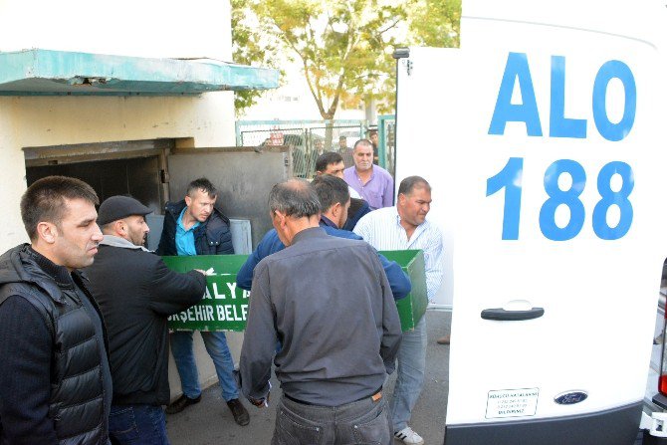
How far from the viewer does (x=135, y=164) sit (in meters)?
5.08

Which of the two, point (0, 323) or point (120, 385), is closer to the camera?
point (0, 323)

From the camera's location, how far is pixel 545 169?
2.31 m

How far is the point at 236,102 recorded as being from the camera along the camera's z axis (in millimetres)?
15984

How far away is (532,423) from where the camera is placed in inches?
98.2

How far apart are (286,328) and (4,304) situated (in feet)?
3.22

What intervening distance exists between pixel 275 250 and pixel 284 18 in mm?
14337

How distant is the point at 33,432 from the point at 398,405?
8.27 ft

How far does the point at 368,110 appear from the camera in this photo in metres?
23.8

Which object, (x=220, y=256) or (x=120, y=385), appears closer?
(x=120, y=385)

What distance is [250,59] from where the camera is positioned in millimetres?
17422

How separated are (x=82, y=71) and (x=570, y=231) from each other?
2.21m

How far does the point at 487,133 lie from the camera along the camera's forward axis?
2244mm

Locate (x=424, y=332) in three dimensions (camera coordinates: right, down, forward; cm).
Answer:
(58, 69, 403)

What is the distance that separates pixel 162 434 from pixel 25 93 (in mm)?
1996

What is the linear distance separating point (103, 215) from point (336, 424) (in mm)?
1585

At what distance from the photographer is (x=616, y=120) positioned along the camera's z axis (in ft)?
7.77

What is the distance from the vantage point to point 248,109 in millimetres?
20266

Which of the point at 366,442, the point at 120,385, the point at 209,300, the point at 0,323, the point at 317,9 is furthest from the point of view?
the point at 317,9

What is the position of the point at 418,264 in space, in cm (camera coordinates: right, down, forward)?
(47, 23, 351)

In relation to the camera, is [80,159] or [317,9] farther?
[317,9]

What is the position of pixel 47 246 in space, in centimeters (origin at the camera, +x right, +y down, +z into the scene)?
(-104, 9, 232)

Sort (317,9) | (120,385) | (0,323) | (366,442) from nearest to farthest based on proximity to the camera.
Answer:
(0,323) < (366,442) < (120,385) < (317,9)
